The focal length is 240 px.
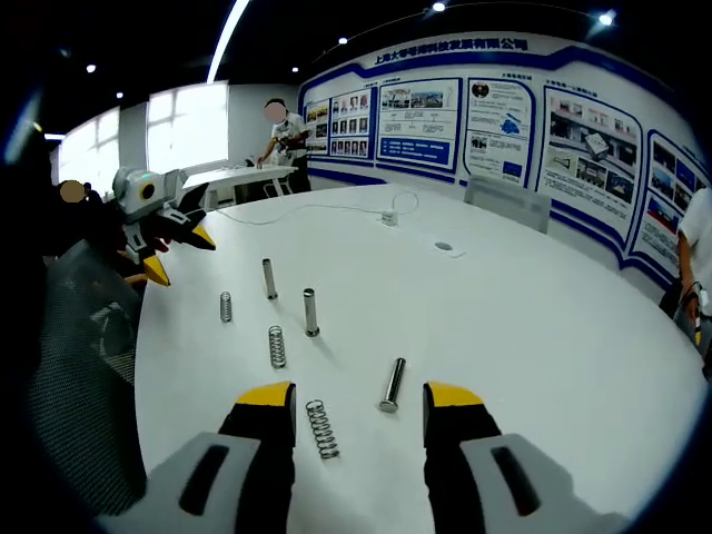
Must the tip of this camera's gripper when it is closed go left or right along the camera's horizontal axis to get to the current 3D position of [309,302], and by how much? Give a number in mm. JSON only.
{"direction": "left", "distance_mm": 55}

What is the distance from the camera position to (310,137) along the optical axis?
3880 millimetres

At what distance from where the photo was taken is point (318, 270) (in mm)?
382

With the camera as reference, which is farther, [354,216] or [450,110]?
[450,110]

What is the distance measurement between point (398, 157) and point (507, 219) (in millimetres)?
2097

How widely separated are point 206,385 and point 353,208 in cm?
64.5

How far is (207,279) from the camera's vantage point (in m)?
0.343

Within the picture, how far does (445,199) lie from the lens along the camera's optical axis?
0.978 meters

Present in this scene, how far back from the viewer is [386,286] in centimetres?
35.3

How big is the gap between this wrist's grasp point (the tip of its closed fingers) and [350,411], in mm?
80

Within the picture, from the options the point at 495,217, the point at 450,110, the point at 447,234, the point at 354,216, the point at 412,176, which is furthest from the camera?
the point at 412,176

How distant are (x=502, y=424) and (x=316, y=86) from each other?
4833 millimetres

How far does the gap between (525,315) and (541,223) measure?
0.800 m

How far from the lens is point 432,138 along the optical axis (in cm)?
208.8

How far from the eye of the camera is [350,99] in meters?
2.765

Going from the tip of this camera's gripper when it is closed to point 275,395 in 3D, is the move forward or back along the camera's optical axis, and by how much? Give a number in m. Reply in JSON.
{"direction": "back", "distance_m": 0.036}

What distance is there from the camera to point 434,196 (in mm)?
1018

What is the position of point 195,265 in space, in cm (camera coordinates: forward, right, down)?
(38.3, -32.7, -2.1)

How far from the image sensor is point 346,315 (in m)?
0.293

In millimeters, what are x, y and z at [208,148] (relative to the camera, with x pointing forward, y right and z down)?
(3198, -2800, -2345)

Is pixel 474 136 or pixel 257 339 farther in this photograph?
pixel 474 136

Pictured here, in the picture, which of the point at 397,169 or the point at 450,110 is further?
the point at 397,169

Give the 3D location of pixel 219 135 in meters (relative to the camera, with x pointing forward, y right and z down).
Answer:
(3.201, -2.605, -2.602)

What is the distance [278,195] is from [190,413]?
2.310 meters

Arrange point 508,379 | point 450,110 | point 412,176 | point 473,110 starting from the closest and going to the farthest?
point 508,379
point 473,110
point 450,110
point 412,176

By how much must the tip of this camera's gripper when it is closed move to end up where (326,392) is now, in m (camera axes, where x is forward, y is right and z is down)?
(0.070, -0.035, 0.045)

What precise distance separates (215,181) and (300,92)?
351.0cm
